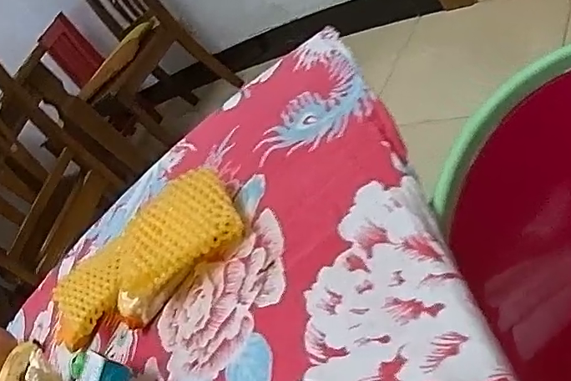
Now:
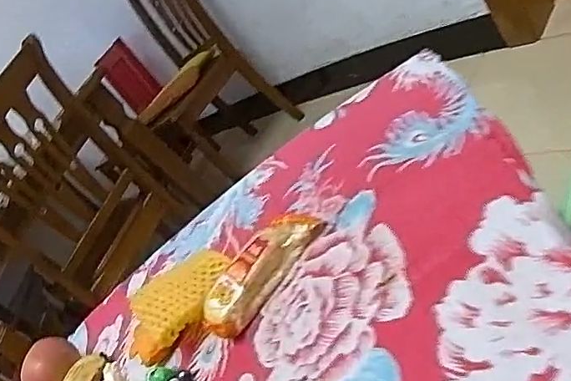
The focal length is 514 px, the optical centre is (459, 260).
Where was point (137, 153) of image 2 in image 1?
[77, 130]
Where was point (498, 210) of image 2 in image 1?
[367, 196]
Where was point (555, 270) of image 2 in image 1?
[411, 258]
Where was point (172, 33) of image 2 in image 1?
[112, 5]
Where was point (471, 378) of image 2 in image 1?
[330, 364]
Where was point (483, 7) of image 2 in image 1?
out of view
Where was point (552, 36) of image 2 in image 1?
out of view
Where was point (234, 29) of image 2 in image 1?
out of view
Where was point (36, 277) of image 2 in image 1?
out of view
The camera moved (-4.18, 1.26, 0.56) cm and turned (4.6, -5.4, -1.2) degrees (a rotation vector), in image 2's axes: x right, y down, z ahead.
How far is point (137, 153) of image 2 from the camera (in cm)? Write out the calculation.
Match in image 1: (77, 130)
Lens distortion: too large to triangulate
Estimated depth ≈ 125.8 cm
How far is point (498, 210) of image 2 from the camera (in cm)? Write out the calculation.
Match in image 1: (367, 196)
Lens distortion: small
Without the rotation = (367, 196) rotated by (-4.6, 5.4, 1.2) degrees = (418, 237)
Shift in x = 418 − 498 = -80 px
Pixels from centre = 418 − 459 = -41 px
Depth = (focal length × move right − pixels from centre × move ahead) / shift = (514 × (-4.18) − (-41) × 0.56) / (-80) = (-2148.52 − (-22.96)) / (-80) = -2125.56 / (-80) = 26.6 cm
